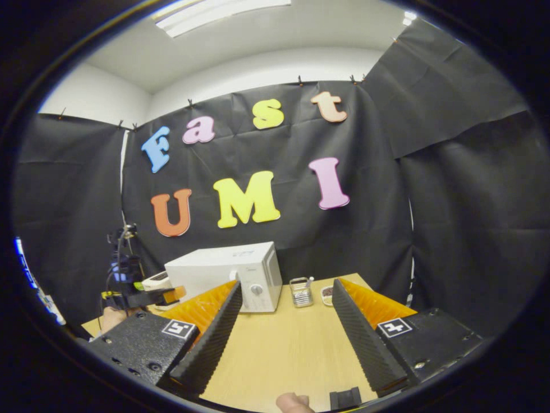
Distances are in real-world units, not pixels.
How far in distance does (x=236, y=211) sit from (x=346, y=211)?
22.95 inches

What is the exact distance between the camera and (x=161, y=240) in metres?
0.963

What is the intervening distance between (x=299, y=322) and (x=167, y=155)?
1.238m

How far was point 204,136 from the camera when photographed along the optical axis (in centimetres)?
100.5

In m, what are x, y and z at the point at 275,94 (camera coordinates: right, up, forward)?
(0.001, 0.824, 0.991)

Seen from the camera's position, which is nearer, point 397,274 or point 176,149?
point 397,274

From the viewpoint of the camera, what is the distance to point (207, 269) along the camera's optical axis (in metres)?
0.555

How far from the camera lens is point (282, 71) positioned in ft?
3.392

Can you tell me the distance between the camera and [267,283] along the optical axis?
21.44 inches

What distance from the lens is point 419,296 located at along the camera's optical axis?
0.712m

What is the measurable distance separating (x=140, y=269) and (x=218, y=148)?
911 millimetres

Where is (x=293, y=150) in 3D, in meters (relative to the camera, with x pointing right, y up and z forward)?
(0.101, 0.349, 0.964)

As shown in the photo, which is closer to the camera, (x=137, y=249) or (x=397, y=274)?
(x=397, y=274)

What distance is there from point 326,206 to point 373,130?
2.044ft

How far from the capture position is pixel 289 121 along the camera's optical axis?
977 mm

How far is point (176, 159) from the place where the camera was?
3.299ft
